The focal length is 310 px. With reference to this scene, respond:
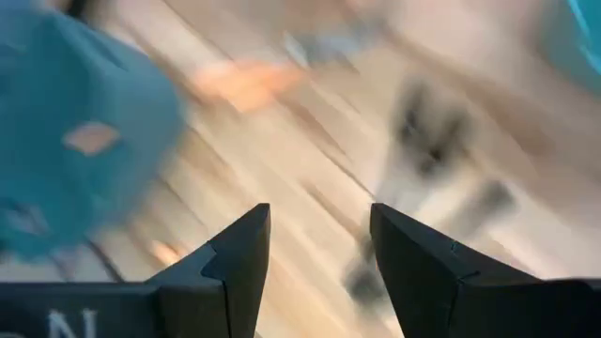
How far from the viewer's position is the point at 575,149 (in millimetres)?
230

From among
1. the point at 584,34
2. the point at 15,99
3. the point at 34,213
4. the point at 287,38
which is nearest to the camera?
the point at 584,34

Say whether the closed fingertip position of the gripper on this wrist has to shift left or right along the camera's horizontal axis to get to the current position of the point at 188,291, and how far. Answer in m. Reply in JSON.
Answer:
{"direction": "left", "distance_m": 0.025}

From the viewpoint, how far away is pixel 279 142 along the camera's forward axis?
338 mm

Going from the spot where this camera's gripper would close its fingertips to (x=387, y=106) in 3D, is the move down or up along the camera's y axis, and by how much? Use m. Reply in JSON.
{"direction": "up", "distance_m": 0.075}

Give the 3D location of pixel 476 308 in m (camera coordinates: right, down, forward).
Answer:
(0.033, 0.026, 0.056)

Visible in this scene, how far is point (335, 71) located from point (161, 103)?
0.20 meters

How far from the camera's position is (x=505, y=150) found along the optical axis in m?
0.25

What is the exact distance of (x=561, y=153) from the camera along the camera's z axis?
0.23 metres

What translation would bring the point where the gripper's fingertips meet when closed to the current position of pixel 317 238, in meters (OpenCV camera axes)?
(0.010, 0.057, 0.216)

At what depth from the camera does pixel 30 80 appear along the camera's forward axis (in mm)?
373

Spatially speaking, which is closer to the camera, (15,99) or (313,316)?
(313,316)

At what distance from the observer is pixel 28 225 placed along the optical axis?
0.40m

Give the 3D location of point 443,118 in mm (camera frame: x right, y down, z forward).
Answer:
(127, -42, 266)

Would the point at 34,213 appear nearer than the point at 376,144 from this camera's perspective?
No

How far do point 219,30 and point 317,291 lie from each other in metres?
0.32

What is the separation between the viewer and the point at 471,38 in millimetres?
253

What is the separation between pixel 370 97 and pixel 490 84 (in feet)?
0.33

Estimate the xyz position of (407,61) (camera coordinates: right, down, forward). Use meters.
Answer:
(0.098, -0.096, 0.276)

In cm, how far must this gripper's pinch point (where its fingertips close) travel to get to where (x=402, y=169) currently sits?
19.5

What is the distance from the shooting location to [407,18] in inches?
10.76

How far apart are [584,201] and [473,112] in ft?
0.34

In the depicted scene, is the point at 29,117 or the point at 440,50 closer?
the point at 440,50

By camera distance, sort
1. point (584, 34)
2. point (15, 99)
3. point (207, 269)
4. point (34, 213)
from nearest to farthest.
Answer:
point (207, 269), point (584, 34), point (15, 99), point (34, 213)

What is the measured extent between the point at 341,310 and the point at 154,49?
1.323 feet

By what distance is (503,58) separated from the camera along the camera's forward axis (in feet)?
0.80

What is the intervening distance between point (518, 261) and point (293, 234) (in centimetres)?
20.7
